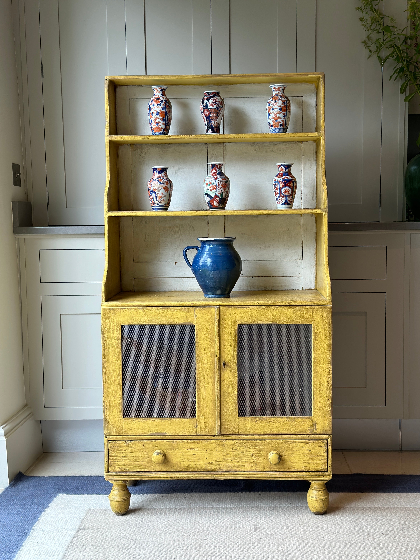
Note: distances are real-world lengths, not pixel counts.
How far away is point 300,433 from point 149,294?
0.83 m

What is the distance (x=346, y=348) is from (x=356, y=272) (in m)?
0.38

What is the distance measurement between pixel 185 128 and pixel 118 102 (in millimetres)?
317

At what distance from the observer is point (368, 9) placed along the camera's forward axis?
2.37 m

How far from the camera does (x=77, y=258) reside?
231 cm

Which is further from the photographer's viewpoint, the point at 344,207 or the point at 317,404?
the point at 344,207

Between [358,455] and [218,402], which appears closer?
[218,402]

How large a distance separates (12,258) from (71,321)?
1.33 ft

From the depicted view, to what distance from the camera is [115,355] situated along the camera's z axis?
5.99 ft

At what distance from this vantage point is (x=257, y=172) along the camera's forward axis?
2125mm

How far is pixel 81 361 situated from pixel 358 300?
1.40 metres

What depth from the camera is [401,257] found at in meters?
2.29

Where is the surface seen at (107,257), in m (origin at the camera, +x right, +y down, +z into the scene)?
(-0.41, -0.09, 1.90)

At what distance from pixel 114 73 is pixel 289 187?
3.86 ft

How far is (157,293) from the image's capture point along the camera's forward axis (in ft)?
6.82

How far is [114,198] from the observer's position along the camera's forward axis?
201cm

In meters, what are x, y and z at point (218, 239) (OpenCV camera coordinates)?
(0.03, -0.16, 1.88)

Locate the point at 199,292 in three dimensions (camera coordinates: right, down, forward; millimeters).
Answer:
(-47, 53, 2111)

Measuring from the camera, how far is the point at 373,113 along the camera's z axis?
244 centimetres

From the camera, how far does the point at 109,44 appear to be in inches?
95.7

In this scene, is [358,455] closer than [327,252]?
No
